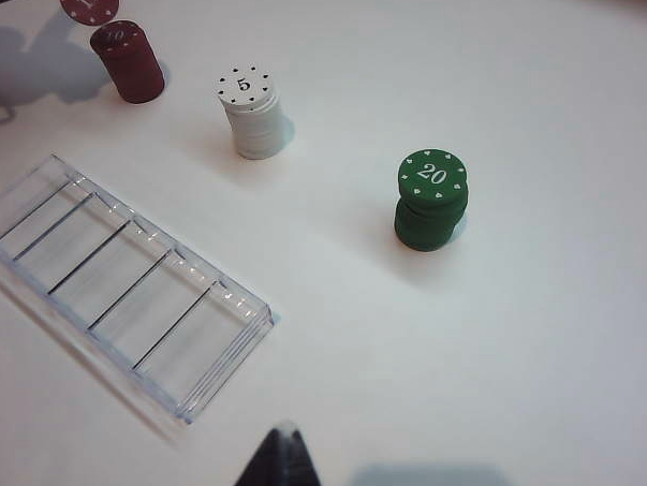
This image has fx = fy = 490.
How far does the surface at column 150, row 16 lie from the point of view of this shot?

Seen from the camera, the surface at column 150, row 16 lies at a depth of 474 millimetres.

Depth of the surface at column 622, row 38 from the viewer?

The surface at column 622, row 38 has a depth from the camera of 402 millimetres.

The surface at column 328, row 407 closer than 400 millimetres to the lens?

Yes.

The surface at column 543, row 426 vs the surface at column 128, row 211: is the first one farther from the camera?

No.

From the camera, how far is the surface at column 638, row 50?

The camera depth at the surface at column 638, row 50 is 392 millimetres.

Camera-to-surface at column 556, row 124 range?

By my estimate, the surface at column 556, row 124 is 360 millimetres from the camera.

